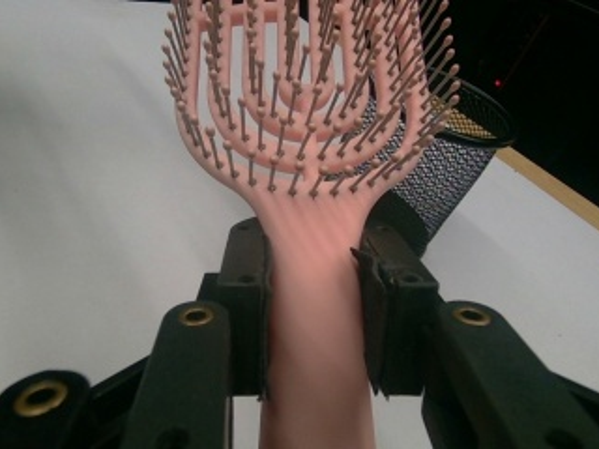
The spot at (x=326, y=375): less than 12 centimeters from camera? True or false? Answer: True
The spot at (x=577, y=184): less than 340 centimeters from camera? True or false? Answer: True
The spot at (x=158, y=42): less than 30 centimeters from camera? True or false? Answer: False
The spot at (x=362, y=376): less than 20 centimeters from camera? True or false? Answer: True
